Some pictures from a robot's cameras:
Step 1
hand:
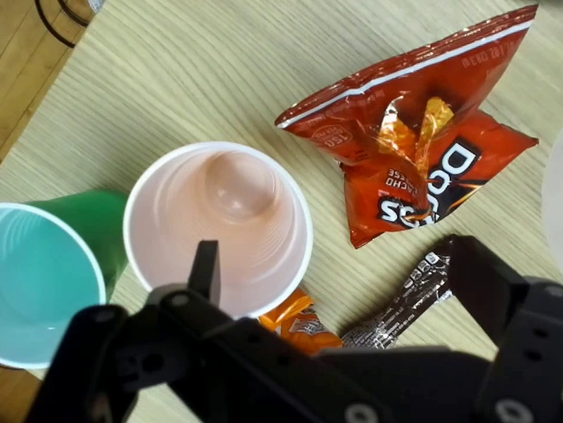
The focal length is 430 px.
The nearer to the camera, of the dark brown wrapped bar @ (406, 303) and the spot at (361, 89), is the spot at (361, 89).
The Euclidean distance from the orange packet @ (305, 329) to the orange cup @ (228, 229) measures 92 millimeters.
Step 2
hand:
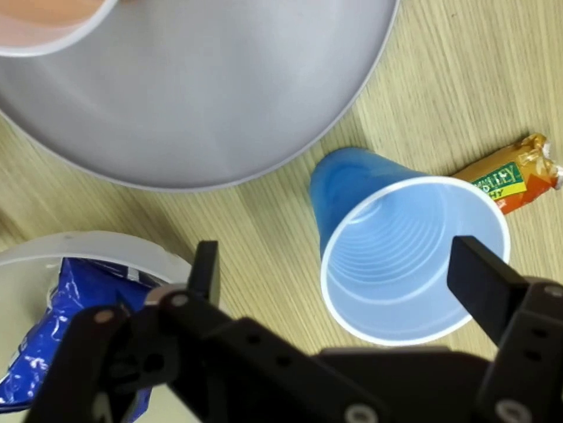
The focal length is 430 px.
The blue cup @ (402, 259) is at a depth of 281 millimeters.
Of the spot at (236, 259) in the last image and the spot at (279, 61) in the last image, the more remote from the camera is the spot at (236, 259) in the last image.
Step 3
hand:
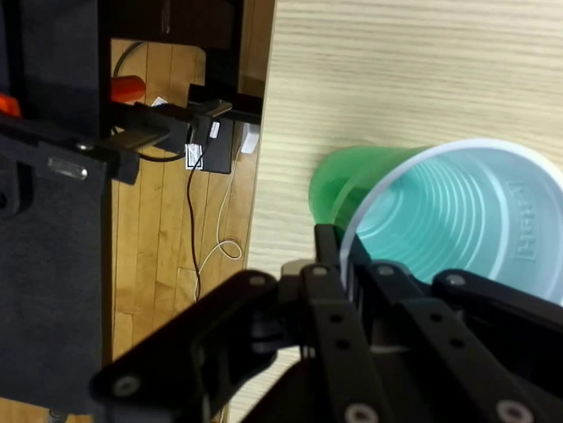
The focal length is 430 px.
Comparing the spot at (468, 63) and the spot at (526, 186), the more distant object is the spot at (468, 63).
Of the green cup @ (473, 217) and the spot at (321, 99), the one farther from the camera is the spot at (321, 99).
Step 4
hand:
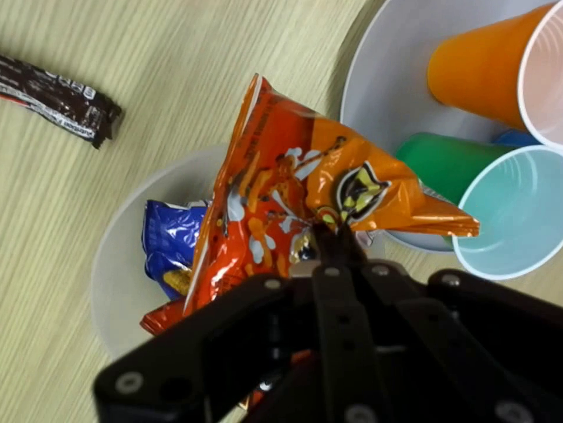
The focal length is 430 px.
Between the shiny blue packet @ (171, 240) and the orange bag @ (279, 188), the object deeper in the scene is the shiny blue packet.
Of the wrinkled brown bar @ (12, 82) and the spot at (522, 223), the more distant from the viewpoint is the spot at (522, 223).
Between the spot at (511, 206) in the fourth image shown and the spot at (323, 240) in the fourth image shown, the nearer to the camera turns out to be the spot at (323, 240) in the fourth image shown.
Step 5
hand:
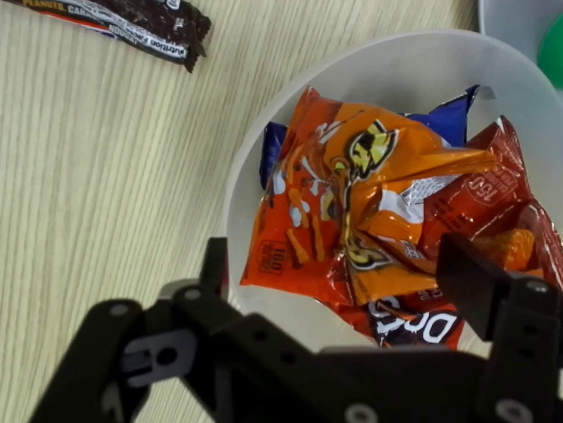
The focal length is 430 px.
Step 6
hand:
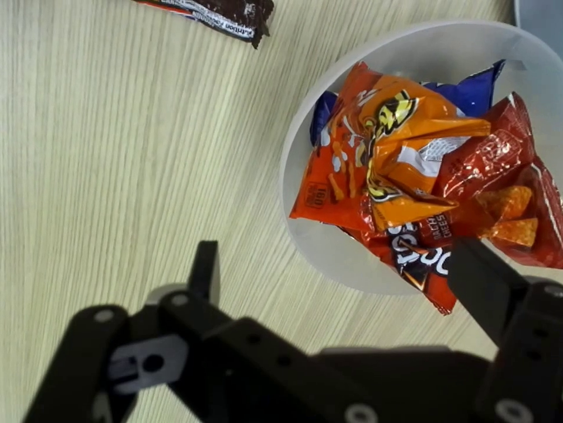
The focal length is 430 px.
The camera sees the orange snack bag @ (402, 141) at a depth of 257 millimeters.
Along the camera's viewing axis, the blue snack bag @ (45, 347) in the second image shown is 259 millimeters out.
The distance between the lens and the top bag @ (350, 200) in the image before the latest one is 191 millimeters.
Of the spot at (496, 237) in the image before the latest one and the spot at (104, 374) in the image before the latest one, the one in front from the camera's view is the spot at (104, 374) in the image before the latest one.
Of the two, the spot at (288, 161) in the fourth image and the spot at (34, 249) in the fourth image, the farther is the spot at (34, 249) in the fourth image.
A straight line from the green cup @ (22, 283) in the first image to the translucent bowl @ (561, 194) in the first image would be 367 millimeters long.
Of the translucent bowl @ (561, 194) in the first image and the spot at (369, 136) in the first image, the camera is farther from the translucent bowl @ (561, 194) in the first image.
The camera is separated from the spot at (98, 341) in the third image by 275 millimeters.
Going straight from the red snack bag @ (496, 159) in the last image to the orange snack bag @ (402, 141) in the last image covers 55 millimeters.
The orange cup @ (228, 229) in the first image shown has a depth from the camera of 325 millimeters.
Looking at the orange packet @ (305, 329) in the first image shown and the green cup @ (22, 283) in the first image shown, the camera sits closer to the green cup.
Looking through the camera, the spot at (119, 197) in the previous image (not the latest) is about 289 millimeters away.
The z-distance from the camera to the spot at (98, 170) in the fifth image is 279 millimeters.
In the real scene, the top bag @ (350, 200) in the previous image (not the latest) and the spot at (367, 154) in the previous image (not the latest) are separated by 22 millimeters, point to point.
